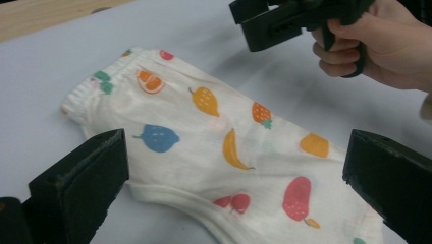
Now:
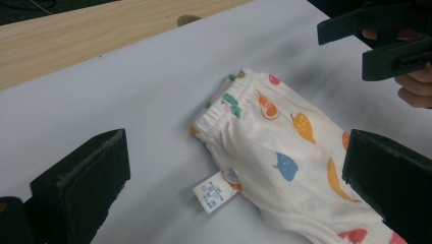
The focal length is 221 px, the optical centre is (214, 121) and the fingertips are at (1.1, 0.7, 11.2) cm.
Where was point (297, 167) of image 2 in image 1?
[177, 138]
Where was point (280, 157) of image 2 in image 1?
[150, 128]
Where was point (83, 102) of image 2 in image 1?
out of view
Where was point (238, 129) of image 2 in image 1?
[104, 104]
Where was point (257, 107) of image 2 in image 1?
[134, 81]
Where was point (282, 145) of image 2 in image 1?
[167, 119]
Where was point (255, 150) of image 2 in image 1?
[115, 123]
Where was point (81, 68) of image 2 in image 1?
out of view
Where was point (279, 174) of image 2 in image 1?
[141, 144]
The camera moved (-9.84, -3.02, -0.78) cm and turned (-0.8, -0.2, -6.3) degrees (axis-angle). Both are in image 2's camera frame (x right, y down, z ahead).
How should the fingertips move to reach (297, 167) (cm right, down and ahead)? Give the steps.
Same point in image 1: (177, 138)
Lens distortion: small
With the camera's turn undone = (177, 138) rotated by (0.8, 0.2, 6.3) degrees = (176, 131)
Disparity in x = 176 - 297 = -121 px
Pixels from centre = 176 - 214 = -38 px
Depth = (focal length · move right - pixels from centre · move ahead) / disparity = (221 · (-9.84) - (-38) · (-0.78)) / (-121) = (-2174.64 - 29.64) / (-121) = -2204.28 / (-121) = 18.2 cm
Right of the camera = (x - centre x) · depth / focal length = (297 - 214) · 18.2 / 221 = 6.8 cm
Down from the camera = (y - centre y) · depth / focal length = (167 - 121) · 18.2 / 221 = 3.8 cm
From the fingertips = (right, down, depth) - fingertips = (6.8, 3.8, 18.2) - (1.1, 0.7, 11.2) = (5.7, 3.1, 7.0) cm
Would the fingertips close on that exact spot? no
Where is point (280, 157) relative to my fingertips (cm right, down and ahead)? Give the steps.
Same point in image 1: (150, 128)
Lens distortion: small
With the camera's turn undone = (150, 128) rotated by (0.8, 0.2, 6.3) degrees = (151, 118)
Disparity in x = 151 - 280 = -129 px
Pixels from centre = 151 - 214 = -63 px
Depth = (focal length · move right - pixels from centre · move ahead) / disparity = (221 · (-9.84) - (-63) · (-0.78)) / (-129) = (-2174.64 - 49.14) / (-129) = -2223.78 / (-129) = 17.2 cm
Right of the camera = (x - centre x) · depth / focal length = (280 - 214) · 17.2 / 221 = 5.1 cm
Down from the camera = (y - centre y) · depth / focal length = (157 - 121) · 17.2 / 221 = 2.8 cm
From the fingertips = (right, down, depth) - fingertips = (5.1, 2.8, 17.2) - (1.1, 0.7, 11.2) = (4.0, 2.1, 6.0) cm
Would the fingertips close on that exact spot? no
